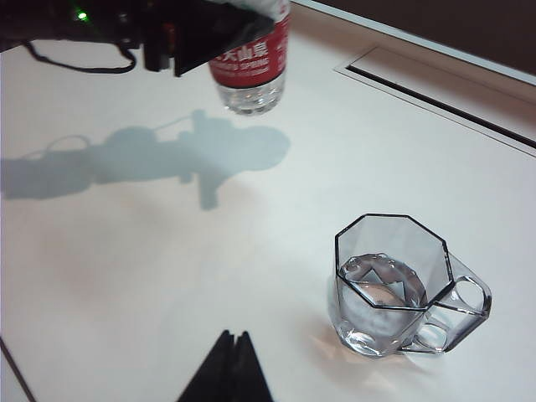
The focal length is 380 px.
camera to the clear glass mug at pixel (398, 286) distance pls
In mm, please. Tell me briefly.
334 mm, roughly.
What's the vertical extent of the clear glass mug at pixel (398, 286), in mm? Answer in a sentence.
It stands 103 mm high.
